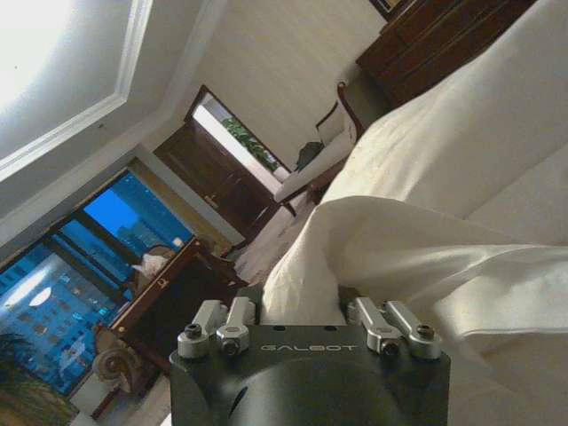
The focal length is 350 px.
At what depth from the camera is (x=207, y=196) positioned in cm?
496.8

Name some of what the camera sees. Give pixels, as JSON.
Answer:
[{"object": "white pillow cloth", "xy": [400, 249]}]

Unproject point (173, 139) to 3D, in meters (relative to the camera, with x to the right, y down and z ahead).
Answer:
(-1.502, -1.068, 4.886)

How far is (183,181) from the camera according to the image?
15.924ft

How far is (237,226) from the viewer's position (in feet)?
16.683

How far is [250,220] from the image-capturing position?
5.189 metres

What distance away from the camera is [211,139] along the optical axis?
5064 mm

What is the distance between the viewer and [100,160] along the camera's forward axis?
4.173 m

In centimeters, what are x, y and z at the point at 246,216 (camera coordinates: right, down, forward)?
(-50.1, 1.0, 517.1)

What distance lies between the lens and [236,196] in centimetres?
515.3

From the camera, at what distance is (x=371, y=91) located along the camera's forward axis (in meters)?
2.843
